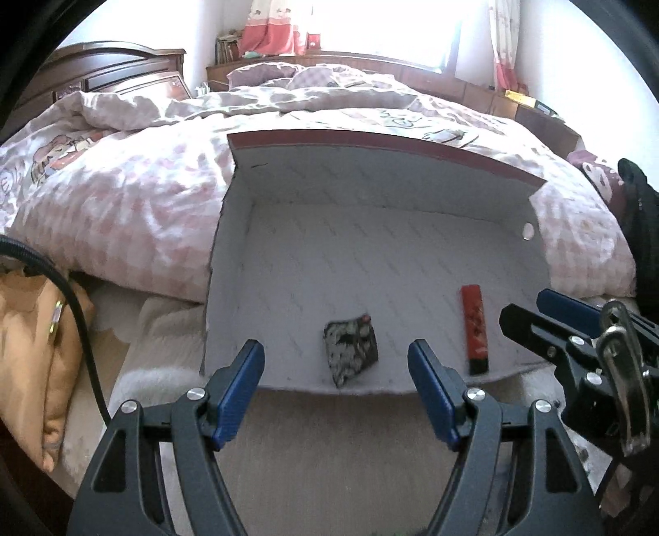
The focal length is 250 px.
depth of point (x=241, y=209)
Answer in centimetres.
20.2 centimetres
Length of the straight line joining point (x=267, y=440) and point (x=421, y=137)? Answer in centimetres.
38.7 centimetres
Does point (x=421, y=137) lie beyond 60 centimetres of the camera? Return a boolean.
false
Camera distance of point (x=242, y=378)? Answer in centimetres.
8.7 centimetres
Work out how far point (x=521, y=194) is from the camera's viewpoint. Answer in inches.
7.3 inches
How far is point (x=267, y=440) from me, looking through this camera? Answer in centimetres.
14.9 centimetres
